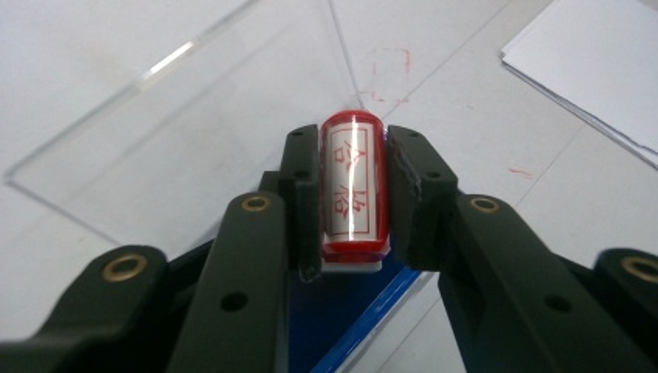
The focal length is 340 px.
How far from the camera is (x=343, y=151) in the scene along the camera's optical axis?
0.108 metres

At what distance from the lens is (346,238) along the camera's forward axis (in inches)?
4.01

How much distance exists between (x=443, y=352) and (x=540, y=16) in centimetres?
23.3

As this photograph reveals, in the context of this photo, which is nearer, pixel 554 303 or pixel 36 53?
pixel 554 303

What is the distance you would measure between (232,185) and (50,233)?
0.107m

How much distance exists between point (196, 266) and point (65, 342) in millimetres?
33

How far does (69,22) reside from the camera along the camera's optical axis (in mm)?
251

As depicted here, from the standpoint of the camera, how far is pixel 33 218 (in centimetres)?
19.7

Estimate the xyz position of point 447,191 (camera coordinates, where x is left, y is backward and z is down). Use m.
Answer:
(-0.029, -0.083, 0.001)

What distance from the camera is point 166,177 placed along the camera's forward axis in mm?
203

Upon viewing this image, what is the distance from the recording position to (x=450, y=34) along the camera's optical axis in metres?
0.235

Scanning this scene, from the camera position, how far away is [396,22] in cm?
24.0

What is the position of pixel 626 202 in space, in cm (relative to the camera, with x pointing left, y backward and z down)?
(-16.7, -18.8, 0.9)

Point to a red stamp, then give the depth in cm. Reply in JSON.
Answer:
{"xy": [353, 182], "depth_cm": 10.5}

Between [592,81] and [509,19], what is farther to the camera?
[509,19]

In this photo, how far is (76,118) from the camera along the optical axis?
220 mm

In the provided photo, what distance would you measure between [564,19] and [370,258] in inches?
9.53

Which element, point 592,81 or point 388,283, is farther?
point 592,81
